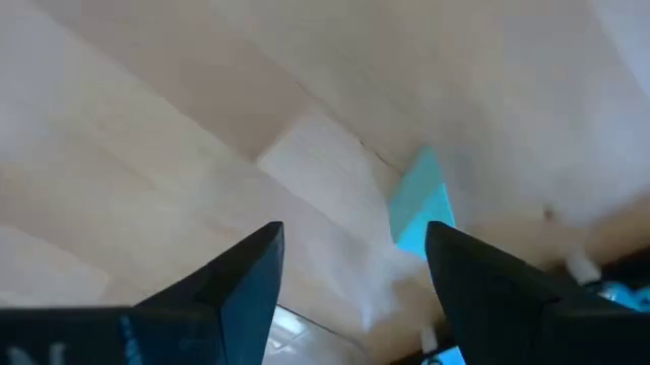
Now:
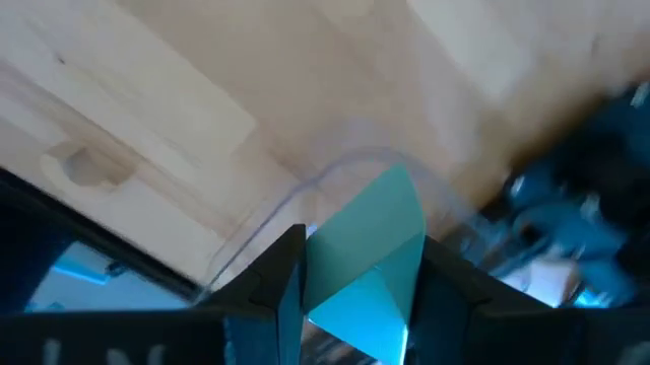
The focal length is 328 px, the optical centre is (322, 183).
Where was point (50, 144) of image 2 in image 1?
out of view
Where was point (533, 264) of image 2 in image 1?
out of view
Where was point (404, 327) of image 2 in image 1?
moved
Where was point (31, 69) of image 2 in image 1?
out of view
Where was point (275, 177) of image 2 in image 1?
hidden
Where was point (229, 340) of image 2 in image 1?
on the gripper
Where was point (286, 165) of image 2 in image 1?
hidden
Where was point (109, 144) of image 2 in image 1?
out of view
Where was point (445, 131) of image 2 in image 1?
[340, 292]
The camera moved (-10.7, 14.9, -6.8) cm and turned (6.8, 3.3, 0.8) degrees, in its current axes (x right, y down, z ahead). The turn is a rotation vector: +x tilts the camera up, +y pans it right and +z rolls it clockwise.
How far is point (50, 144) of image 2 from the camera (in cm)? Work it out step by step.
Same point in image 1: out of view, so can't triangulate
Estimated depth ~ 29.2 cm
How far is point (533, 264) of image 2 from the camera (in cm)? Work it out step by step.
Same point in image 1: out of view, so can't triangulate
Estimated depth ~ 35.6 cm
